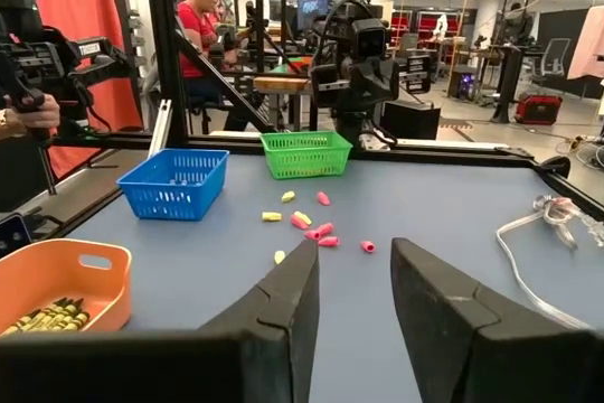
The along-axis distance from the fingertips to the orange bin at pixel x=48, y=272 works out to 18.2 centimeters.
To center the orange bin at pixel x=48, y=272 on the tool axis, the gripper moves 25.1 centimeters to the left and 11.7 centimeters down.
